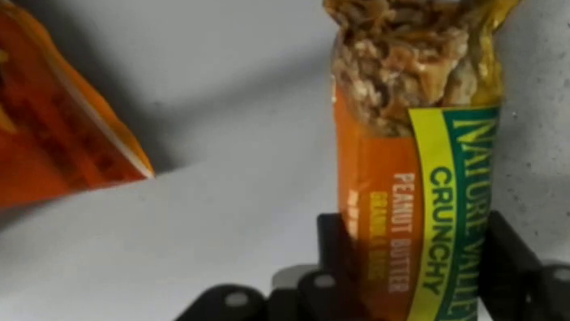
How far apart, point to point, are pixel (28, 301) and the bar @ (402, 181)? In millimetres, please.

143 millimetres.

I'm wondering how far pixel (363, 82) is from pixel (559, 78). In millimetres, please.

89 millimetres.

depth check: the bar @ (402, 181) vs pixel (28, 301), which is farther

Pixel (28, 301).

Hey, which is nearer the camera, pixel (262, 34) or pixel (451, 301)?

Pixel (451, 301).

